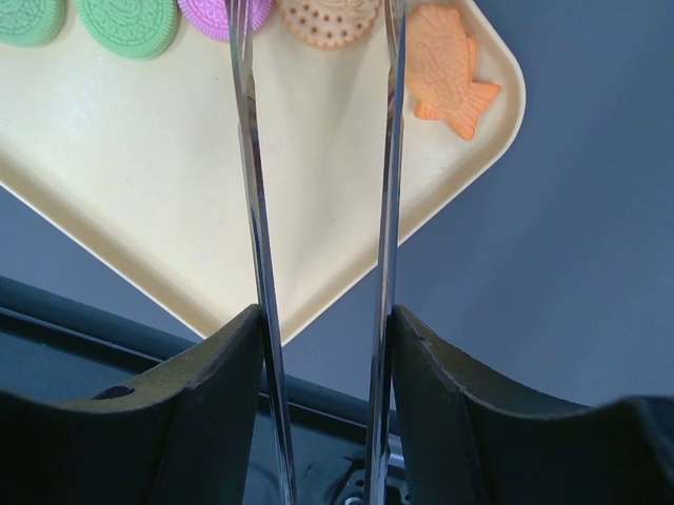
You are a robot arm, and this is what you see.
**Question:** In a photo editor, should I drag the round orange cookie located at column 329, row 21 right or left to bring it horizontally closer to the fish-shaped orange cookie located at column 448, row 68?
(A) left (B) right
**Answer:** (B)

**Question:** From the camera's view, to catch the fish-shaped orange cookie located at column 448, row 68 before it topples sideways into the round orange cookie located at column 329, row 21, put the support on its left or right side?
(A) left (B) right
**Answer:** (A)

